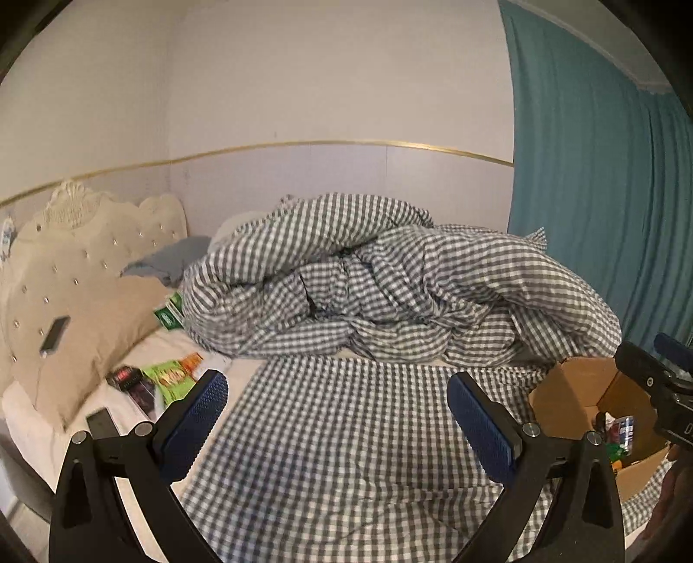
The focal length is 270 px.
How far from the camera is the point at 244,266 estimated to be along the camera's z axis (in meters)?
0.52

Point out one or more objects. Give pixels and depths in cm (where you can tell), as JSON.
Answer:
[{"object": "phone", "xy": [54, 334]}, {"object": "dark packet", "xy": [130, 381], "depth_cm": 47.5}, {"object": "green box", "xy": [169, 314], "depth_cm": 71.3}, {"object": "beige tufted headboard", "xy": [65, 247]}, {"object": "heaped grey checked duvet", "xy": [390, 277], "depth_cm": 60.1}]

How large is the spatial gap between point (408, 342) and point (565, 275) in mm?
411

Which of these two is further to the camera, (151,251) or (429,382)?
(151,251)

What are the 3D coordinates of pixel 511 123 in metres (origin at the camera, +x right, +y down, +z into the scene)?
(0.954, -0.947, 0.995)

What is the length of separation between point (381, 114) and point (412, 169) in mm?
333

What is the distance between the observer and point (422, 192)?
4.172ft

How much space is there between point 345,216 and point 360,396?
0.40m

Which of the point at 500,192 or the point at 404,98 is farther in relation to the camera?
the point at 500,192

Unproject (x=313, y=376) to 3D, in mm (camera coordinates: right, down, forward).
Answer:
(-53, 185, 595)

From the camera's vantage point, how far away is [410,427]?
18.34 inches

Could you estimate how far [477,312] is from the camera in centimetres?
55.9

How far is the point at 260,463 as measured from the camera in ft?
1.27

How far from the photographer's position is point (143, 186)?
1.16m

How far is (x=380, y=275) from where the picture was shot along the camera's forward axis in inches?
24.16

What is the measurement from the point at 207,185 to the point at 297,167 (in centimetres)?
58.4

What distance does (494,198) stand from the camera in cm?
120.7

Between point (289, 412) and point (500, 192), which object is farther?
point (500, 192)
